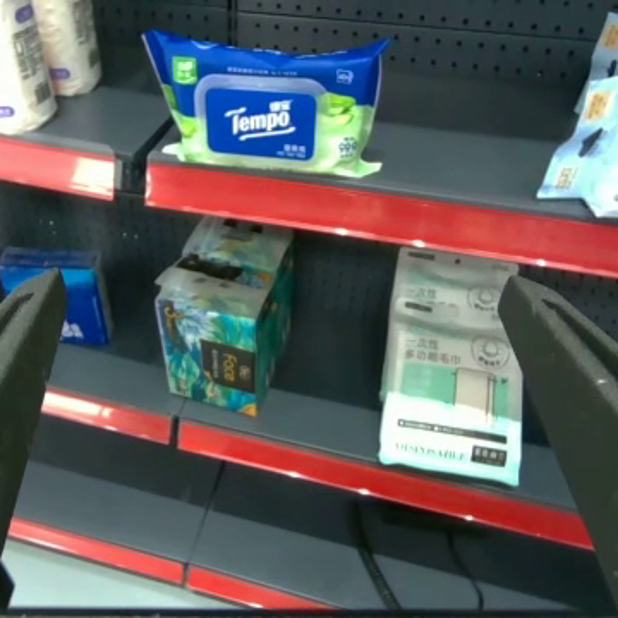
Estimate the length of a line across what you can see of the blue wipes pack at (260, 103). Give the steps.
Real size ≈ 18.0 cm
Edge pixels: (166, 100), (375, 108)
Size in pixels = √((375 - 166)² + (108 - 100)²) = 209 px
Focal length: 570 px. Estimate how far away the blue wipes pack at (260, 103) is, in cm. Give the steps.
Depth = focal length × real size / size in pixels = 570 × 18.0 / 209 = 49.1 cm
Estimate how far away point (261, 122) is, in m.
0.481
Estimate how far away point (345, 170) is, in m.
0.499
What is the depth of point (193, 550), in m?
0.983
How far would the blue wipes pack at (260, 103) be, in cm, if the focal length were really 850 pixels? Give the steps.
Depth = focal length × real size / size in pixels = 850 × 18.0 / 209 = 73.2 cm
